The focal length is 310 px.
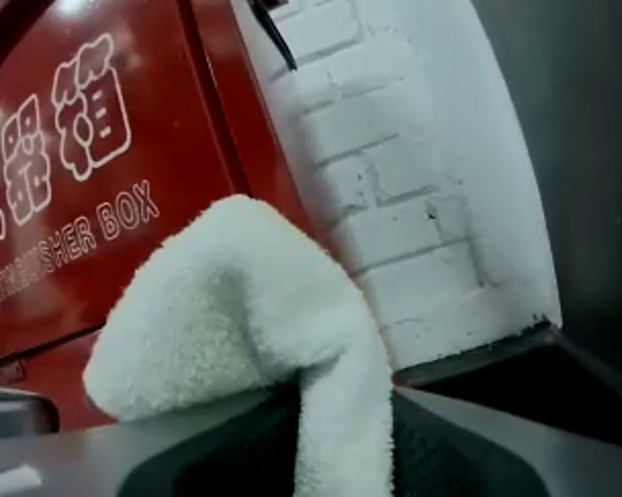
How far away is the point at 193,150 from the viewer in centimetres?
11.7

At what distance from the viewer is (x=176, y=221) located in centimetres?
12.3

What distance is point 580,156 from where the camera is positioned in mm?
176

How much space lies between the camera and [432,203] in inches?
12.56

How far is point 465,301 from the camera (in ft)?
1.060

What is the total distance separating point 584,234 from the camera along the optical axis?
19.6 cm

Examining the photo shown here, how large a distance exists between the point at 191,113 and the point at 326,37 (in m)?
0.288

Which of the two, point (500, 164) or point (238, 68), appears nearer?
point (238, 68)

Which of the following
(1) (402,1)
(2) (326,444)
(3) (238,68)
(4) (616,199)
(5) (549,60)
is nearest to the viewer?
(2) (326,444)

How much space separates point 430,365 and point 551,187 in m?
0.238

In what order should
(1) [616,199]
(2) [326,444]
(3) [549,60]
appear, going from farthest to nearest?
(3) [549,60] > (1) [616,199] > (2) [326,444]

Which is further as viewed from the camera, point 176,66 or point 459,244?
point 459,244

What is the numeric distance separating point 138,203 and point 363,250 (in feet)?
0.855

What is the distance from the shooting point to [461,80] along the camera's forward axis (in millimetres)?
288

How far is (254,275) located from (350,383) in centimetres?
4.5

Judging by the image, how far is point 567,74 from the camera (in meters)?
0.156

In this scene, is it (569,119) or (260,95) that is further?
(569,119)

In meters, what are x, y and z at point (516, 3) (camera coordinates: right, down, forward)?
(0.162, -0.200, 0.175)

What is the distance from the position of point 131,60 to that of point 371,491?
0.636ft

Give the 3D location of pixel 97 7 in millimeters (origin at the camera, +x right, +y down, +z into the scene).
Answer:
(-115, -123, 120)

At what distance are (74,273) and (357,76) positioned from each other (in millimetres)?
323

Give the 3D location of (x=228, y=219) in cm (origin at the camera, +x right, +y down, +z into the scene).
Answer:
(-2.8, -0.9, 10.1)

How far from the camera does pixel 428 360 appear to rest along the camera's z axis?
344 millimetres
